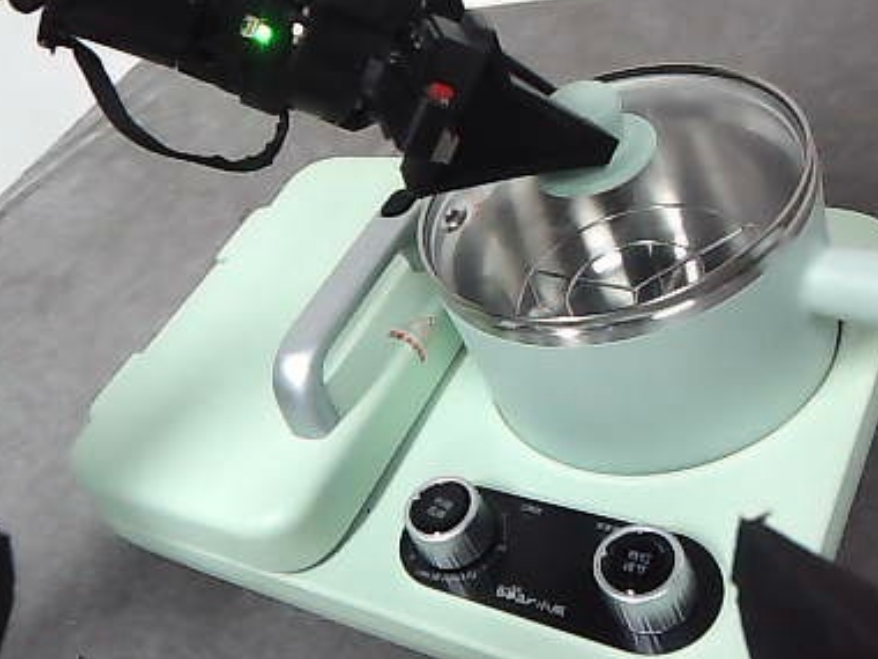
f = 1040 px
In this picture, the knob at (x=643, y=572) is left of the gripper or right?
right
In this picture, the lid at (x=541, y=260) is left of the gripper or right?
right
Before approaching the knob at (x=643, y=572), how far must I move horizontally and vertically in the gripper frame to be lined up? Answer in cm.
9.7 right; 15.2 down
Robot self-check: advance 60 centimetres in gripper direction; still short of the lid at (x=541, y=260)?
No
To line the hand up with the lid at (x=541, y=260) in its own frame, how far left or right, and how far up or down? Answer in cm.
7.5 right; 7.5 down
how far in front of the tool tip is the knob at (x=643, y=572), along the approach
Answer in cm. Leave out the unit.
21.2
